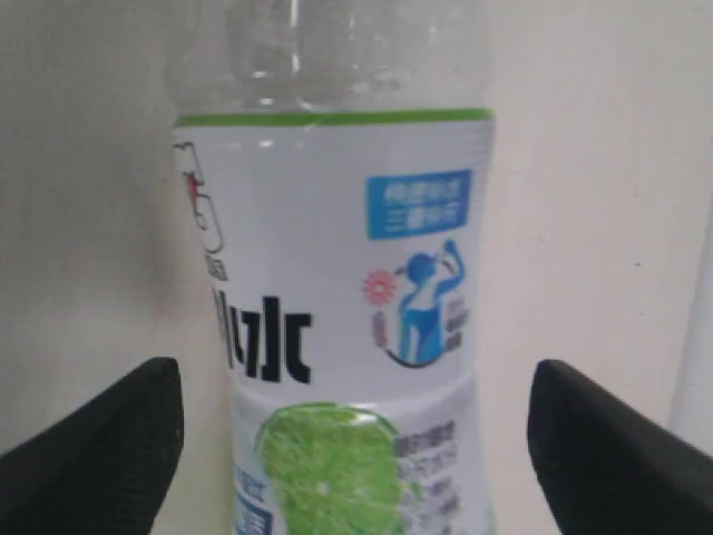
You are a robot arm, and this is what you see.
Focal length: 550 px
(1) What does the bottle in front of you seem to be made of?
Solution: It seems to be made of clear plastic.
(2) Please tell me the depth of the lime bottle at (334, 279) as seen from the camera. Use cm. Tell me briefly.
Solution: The camera is 10.2 centimetres from the lime bottle at (334, 279).
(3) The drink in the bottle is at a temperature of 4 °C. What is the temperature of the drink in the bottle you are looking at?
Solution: The drink is at 4 °C.
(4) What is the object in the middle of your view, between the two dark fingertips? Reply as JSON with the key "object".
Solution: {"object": "bottle"}
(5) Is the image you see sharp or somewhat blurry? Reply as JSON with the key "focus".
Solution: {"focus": "somewhat blurry"}
